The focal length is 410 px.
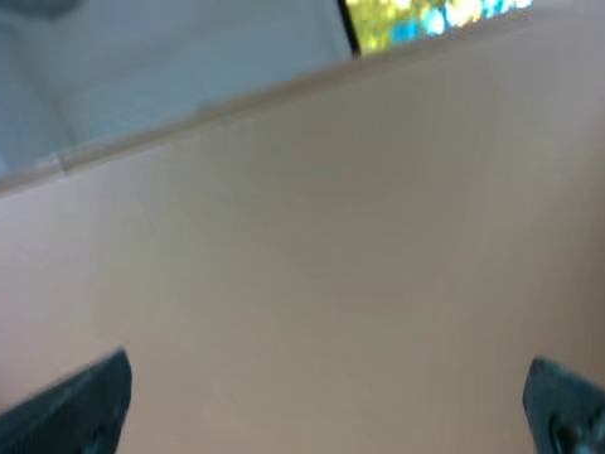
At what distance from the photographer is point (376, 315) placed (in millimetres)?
727

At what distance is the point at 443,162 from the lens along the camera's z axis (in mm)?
634

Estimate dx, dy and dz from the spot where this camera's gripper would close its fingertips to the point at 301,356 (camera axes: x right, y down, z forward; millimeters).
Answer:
(-6, 210, 683)

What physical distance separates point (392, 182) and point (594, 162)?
30.7cm

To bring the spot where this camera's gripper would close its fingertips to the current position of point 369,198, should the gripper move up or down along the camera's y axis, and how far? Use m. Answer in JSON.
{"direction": "up", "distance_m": 0.081}

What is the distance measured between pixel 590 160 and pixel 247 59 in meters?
1.472

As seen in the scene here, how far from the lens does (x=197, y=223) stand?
73.7cm

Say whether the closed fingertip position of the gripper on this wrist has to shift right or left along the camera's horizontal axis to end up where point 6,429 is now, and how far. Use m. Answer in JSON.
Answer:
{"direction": "left", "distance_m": 0.050}

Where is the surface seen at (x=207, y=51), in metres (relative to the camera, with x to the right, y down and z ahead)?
(-0.402, -0.749, 1.761)

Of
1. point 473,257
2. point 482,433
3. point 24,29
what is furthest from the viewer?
point 24,29

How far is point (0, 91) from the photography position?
1.891 m

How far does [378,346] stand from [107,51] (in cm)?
175.8

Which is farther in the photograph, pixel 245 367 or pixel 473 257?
pixel 245 367

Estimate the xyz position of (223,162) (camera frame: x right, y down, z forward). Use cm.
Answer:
(-13.1, -10.9, 69.4)

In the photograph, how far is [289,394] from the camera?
806mm

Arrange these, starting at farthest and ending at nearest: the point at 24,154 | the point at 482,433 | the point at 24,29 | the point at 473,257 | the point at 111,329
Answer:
the point at 24,154 > the point at 24,29 > the point at 111,329 > the point at 482,433 > the point at 473,257

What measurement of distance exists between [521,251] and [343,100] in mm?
380

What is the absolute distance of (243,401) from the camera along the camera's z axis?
0.829 m

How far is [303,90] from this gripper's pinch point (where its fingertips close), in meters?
0.596

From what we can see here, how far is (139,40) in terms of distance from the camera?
1787 mm

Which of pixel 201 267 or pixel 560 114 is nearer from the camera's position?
pixel 560 114

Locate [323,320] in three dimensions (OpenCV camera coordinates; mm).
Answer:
(39, 172, 748)

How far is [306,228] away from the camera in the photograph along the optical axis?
704 millimetres

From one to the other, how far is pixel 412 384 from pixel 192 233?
0.491 meters

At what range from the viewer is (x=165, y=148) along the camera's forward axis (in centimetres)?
70.5

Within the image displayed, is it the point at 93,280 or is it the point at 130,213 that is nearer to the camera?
the point at 130,213

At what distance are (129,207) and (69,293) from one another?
0.236 meters
